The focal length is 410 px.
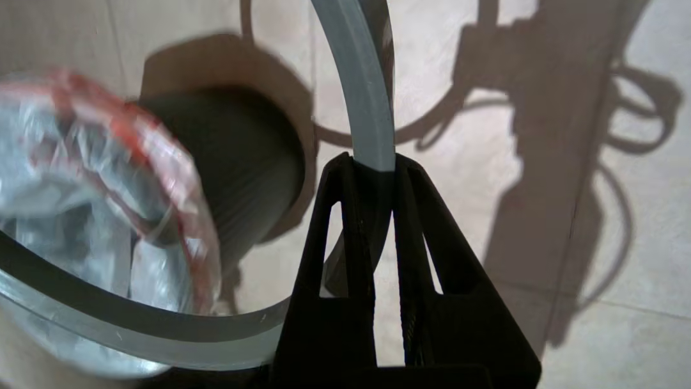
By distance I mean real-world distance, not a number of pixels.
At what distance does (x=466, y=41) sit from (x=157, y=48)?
41.2 centimetres

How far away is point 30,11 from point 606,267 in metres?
0.863

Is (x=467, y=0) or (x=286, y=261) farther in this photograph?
(x=286, y=261)

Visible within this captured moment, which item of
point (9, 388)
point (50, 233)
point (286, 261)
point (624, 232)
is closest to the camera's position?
point (50, 233)

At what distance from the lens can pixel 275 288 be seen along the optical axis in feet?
2.123

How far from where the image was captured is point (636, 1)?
348mm

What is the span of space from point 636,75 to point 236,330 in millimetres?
399

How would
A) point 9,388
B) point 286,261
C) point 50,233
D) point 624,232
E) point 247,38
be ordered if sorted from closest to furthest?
point 50,233
point 624,232
point 247,38
point 286,261
point 9,388

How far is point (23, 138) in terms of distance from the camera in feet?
0.971

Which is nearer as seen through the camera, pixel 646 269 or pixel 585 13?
pixel 585 13

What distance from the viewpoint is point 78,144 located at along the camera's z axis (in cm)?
28.1

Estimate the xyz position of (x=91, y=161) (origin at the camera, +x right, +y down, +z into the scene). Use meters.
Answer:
(-0.174, -0.023, 0.282)

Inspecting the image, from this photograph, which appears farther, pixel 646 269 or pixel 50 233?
pixel 646 269

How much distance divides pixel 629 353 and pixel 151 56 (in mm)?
713

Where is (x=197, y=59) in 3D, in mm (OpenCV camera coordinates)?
(-193, -177, 534)

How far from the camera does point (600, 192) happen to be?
42.0 cm

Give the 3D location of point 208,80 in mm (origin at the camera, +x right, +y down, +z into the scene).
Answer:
(-180, -151, 541)

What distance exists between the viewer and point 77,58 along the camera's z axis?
62.4cm

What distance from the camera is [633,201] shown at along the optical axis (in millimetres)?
412

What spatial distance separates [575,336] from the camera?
1.643 feet

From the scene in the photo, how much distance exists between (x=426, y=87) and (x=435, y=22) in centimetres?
6.6

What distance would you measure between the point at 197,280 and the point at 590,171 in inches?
15.09

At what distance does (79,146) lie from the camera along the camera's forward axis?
28.2 centimetres
